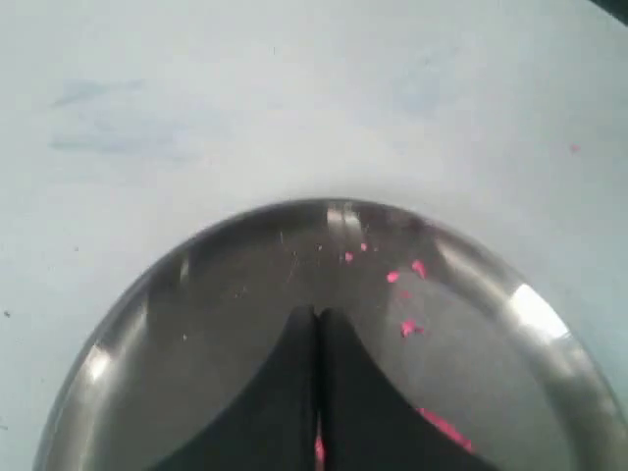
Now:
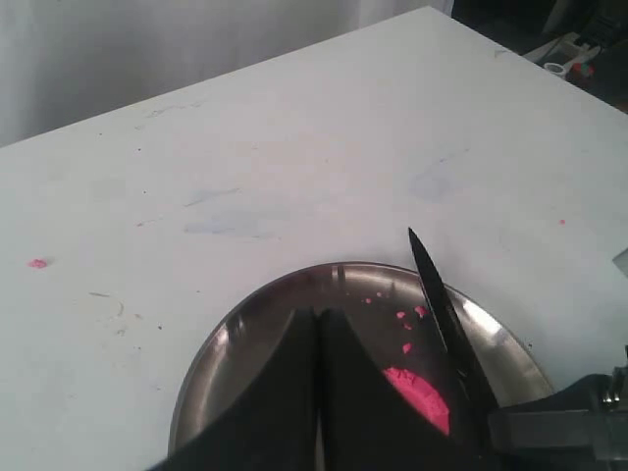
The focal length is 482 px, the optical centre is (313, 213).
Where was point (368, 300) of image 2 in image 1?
[348, 256]
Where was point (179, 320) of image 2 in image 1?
[42, 295]
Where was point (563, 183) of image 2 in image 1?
[569, 101]
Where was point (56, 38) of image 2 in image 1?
out of view
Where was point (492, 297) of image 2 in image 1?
[508, 249]
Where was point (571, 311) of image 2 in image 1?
[601, 266]
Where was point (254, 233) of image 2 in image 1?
[172, 151]
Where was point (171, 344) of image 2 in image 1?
[27, 340]
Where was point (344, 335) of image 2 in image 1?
on the gripper
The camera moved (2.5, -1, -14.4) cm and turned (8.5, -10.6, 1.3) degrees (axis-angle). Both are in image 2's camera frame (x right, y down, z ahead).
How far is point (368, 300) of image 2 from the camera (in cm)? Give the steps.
Match in image 1: (348, 256)
Lens distortion: small
Corrected for the turn = (348, 256) rotated by (-8.5, 10.6, -1.3) degrees = (444, 330)
Parallax in x = 444 - 368 = 76 px
Pixels from centre = 444 - 313 = 131 px
Depth = (focal length * move right - pixels from centre * move ahead) / parallax = (482 * 2.5 - 131 * (-14.4)) / 76 = (1205 - (-1886.4)) / 76 = 3091.4 / 76 = 40.7 cm
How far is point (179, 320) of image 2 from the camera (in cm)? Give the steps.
Match in image 1: (42, 295)
Lens distortion: small
Corrected for the turn = (42, 295) rotated by (-8.5, 10.6, -1.3) degrees = (145, 366)
Parallax in y = 366 - 320 = 46 px
Pixels from centre = 366 - 213 = 153 px
Depth = (focal length * move down - pixels from centre * move ahead) / parallax = (482 * (-1) - 153 * (-14.4)) / 46 = (-482 - (-2203.2)) / 46 = 1721.2 / 46 = 37.4 cm
